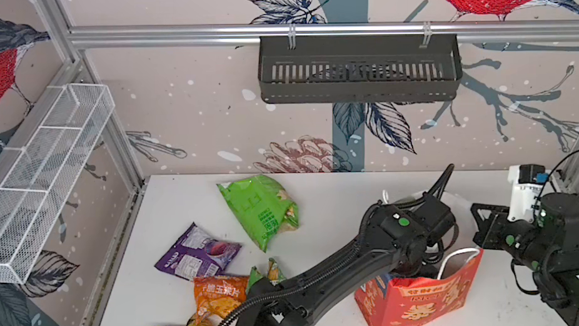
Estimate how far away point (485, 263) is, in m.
0.845
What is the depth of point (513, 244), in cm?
69.7
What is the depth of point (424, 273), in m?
0.815
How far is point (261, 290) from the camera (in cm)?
57.5
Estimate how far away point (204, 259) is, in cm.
100.9
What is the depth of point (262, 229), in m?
1.043
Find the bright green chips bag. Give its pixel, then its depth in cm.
(267, 209), 106.4 cm
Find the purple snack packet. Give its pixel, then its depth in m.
(194, 255), 1.020 m
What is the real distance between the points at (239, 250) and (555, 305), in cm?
68.3
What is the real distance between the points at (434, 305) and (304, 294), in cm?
31.7
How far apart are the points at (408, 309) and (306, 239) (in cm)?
36.6
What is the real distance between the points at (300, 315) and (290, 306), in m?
0.021
